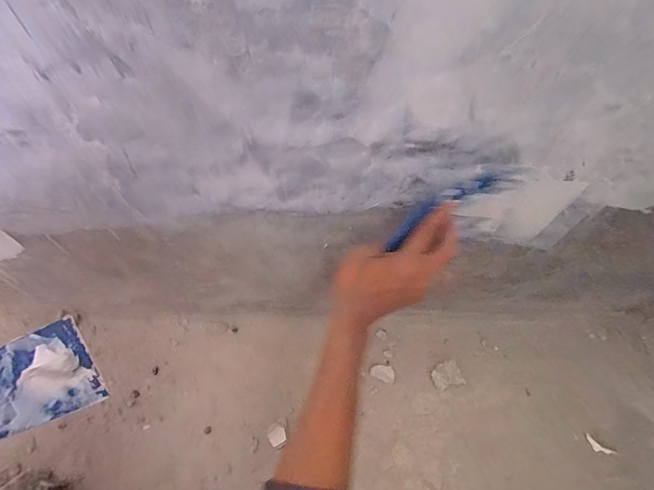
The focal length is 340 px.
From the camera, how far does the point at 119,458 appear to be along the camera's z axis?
0.491 meters

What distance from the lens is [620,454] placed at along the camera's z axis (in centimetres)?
45.0

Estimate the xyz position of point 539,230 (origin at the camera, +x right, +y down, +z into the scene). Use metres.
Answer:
(0.238, -0.016, 0.383)

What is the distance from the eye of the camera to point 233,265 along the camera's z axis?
1.528ft

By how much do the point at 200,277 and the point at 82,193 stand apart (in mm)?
185

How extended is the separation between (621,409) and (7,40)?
2.602ft

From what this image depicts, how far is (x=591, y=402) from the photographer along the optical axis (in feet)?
1.608

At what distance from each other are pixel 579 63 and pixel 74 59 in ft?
1.226

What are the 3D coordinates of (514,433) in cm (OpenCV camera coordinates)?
(25.6, 25.7, 46.5)

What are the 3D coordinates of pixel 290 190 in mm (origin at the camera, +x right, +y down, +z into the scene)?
(-38, -57, 353)

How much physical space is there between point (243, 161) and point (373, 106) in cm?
13.1

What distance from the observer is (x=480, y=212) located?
0.356 metres

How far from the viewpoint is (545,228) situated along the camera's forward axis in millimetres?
379

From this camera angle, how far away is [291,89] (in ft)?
0.878

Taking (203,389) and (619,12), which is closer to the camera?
(619,12)

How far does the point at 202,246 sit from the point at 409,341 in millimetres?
354

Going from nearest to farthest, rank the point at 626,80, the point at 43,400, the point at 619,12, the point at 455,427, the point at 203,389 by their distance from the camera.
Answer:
the point at 619,12
the point at 626,80
the point at 43,400
the point at 455,427
the point at 203,389

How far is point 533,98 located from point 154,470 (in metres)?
0.628

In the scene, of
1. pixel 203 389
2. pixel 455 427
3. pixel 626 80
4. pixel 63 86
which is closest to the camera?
pixel 626 80

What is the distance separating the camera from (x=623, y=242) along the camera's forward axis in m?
0.389

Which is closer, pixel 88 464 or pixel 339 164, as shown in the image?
pixel 339 164

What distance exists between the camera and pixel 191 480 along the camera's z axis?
470 mm
